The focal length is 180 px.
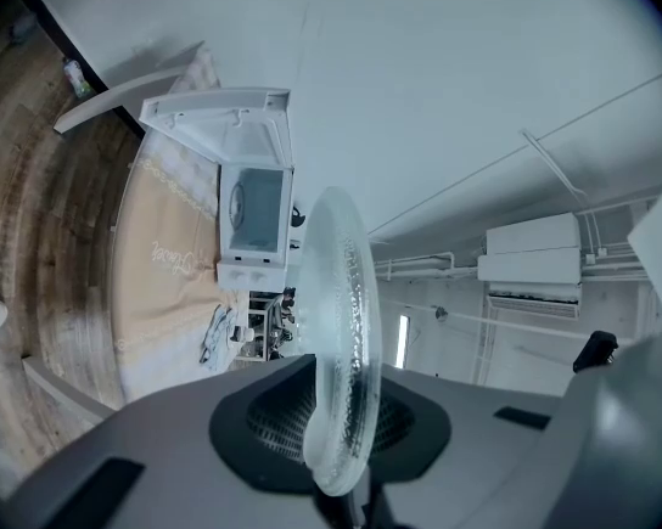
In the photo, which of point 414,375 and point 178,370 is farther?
point 178,370

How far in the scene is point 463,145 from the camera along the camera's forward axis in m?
0.78

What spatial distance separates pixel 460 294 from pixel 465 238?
3.026 ft

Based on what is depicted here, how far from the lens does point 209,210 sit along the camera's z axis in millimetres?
497

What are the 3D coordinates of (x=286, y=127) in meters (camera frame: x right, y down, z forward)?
(-0.069, -0.218, 0.248)

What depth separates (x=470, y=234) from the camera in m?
2.11

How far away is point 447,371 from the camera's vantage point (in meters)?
2.50

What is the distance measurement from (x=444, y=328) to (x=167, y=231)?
3.57 metres

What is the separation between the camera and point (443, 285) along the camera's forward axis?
3.00 meters

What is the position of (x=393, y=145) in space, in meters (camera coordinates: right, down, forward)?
(0.352, -0.670, 0.905)

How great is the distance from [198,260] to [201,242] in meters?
0.05

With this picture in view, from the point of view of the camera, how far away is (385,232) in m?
2.70

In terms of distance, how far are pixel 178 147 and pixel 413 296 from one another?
4.21 m

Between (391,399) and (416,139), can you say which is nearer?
(391,399)

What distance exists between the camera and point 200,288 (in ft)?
1.54

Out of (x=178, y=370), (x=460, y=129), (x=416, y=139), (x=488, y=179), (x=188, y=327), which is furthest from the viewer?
(x=488, y=179)

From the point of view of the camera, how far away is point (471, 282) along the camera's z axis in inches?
92.94
